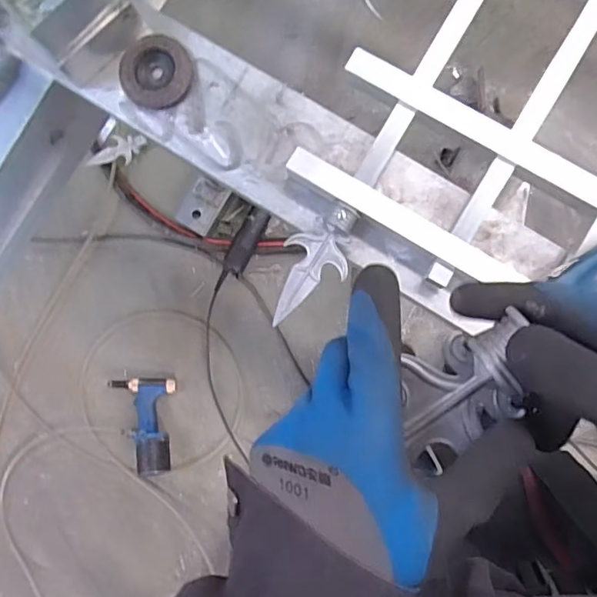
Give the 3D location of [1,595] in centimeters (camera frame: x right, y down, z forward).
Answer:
(-72.5, 72.7, 134.6)

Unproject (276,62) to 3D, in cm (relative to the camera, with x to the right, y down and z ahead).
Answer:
(-5.5, -59.3, 138.5)

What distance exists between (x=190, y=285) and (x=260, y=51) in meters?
0.613

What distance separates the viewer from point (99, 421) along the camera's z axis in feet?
4.480

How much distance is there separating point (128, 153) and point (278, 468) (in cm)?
126.8

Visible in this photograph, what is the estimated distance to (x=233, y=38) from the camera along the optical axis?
135.7 centimetres

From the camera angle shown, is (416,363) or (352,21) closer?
(416,363)

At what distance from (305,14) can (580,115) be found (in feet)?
2.376

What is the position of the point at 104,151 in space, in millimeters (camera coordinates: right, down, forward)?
(-482, -366, 1367)

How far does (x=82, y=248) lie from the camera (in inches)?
54.74

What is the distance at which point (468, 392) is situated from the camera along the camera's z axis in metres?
0.275

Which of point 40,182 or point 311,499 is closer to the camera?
point 311,499

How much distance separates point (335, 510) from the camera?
0.236 meters

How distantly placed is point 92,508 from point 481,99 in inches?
54.87

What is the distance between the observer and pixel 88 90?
0.724 metres

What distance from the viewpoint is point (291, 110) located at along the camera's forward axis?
0.706m

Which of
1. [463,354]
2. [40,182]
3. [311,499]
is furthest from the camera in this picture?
[40,182]

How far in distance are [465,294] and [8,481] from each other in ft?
4.687

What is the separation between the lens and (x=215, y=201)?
53.43 inches

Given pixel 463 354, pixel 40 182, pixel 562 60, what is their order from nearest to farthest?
pixel 463 354
pixel 562 60
pixel 40 182

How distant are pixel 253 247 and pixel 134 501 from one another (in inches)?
27.91

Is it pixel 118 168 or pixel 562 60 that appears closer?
pixel 562 60

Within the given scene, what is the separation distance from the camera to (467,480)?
252 mm
